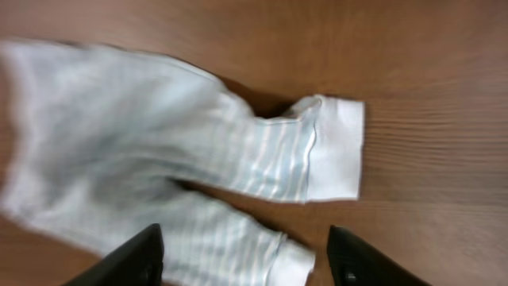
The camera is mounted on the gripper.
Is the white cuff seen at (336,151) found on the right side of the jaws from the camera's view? yes
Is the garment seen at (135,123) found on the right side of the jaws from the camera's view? no
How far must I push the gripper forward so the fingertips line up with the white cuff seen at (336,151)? 8.6 centimeters
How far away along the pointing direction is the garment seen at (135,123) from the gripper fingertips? 12.4 centimeters
